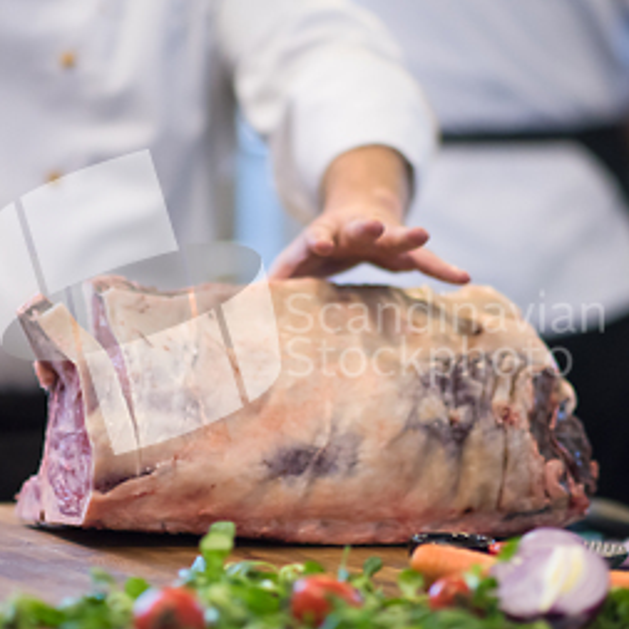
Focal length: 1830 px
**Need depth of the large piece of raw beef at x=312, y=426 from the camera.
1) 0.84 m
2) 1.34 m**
2

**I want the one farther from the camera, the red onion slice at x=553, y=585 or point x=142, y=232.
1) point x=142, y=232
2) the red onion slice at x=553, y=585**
1

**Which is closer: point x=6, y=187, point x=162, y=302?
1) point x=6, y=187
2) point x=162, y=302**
2

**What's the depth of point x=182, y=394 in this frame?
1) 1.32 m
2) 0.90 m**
1

